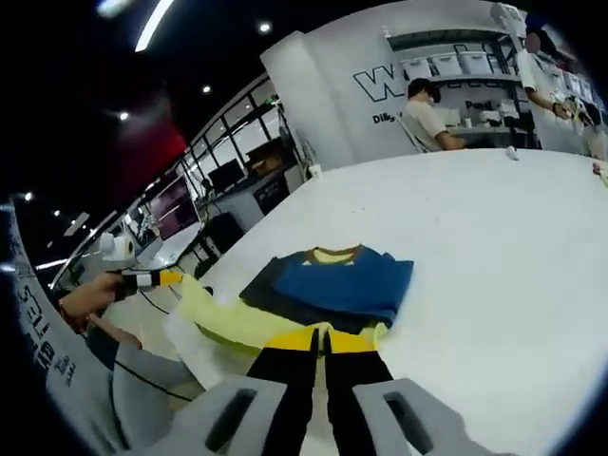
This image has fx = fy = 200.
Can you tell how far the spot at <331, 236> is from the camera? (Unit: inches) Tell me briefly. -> The camera is separated from the spot at <331, 236> by 10.9 in.
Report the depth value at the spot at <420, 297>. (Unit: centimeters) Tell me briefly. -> Measured from the camera, the spot at <420, 297> is 17.4 cm away.
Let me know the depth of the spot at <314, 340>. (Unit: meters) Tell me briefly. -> Measured from the camera, the spot at <314, 340> is 0.093 m away.
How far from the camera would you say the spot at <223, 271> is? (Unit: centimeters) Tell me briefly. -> From where the picture was taken, the spot at <223, 271> is about 34.2 cm away.
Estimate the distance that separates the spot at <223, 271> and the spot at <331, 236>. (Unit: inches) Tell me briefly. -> The distance from the spot at <223, 271> to the spot at <331, 236> is 8.3 in.
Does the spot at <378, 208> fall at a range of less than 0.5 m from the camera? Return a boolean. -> true
